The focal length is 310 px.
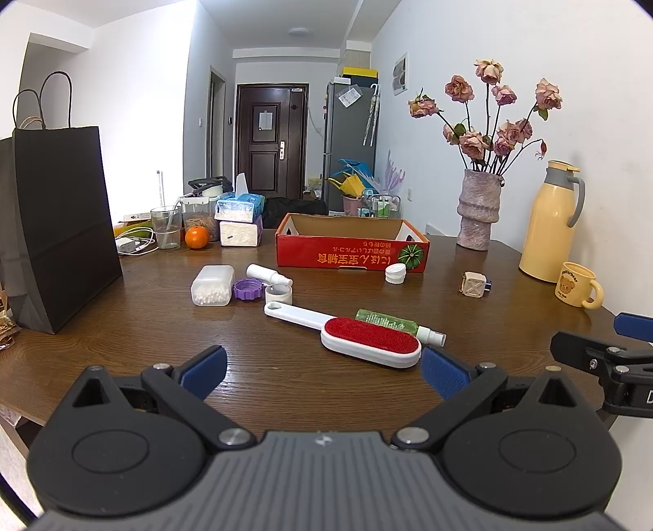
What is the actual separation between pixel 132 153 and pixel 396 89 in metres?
2.62

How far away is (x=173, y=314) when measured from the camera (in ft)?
1.45

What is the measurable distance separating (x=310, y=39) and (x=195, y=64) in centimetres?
188.3

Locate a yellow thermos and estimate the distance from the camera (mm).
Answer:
(549, 229), 608 mm

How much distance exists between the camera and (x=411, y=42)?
6.061 ft

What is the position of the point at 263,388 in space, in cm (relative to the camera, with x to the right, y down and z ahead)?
(-6.8, 12.8, 31.7)

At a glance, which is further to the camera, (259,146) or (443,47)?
(259,146)

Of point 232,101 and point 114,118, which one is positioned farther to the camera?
point 232,101

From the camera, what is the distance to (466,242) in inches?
34.08

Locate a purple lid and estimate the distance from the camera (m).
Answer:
(246, 289), 0.510 m

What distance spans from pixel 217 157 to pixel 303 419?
4304mm

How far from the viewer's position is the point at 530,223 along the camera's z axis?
670 mm

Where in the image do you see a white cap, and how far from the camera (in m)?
(395, 273), 0.583 m

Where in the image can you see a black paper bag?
(57,221)

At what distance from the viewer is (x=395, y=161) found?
2.50 m

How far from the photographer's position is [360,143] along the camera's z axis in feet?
10.26

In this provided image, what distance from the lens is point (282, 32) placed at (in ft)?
10.37

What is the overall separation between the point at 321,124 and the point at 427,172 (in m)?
3.25

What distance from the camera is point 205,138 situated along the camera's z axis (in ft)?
10.70

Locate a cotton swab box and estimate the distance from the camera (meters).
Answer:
[212,285], 0.471 meters

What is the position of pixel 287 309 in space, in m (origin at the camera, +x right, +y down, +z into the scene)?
(-0.056, 0.053, 0.445)

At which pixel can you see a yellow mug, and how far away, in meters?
(576, 284), 0.506 meters

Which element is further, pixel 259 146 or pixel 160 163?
pixel 259 146
